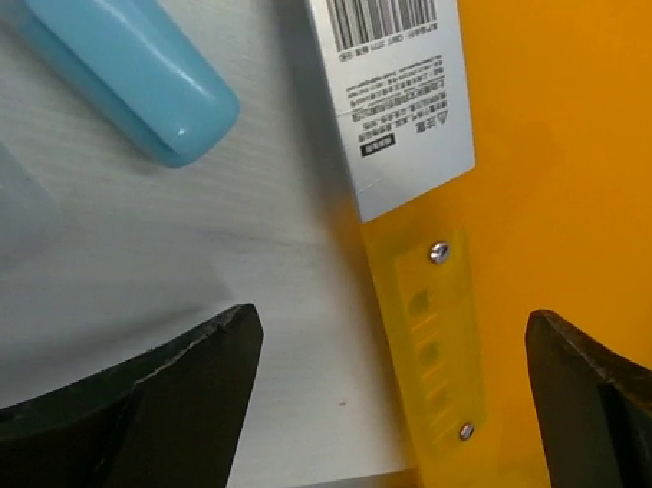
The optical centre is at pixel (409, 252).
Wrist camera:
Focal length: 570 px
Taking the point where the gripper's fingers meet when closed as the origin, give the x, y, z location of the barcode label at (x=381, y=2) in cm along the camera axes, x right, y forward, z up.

-0.2, -1.4, 7.7

